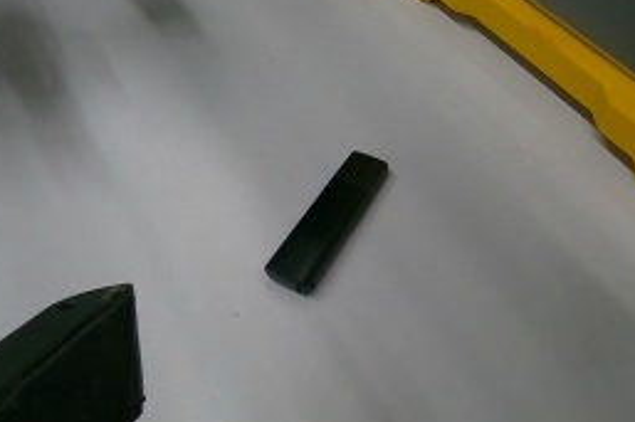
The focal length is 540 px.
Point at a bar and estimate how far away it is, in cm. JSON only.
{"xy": [327, 220], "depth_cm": 19.5}
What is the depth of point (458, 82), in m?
0.24
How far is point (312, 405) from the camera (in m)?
0.17
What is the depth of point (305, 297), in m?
0.19
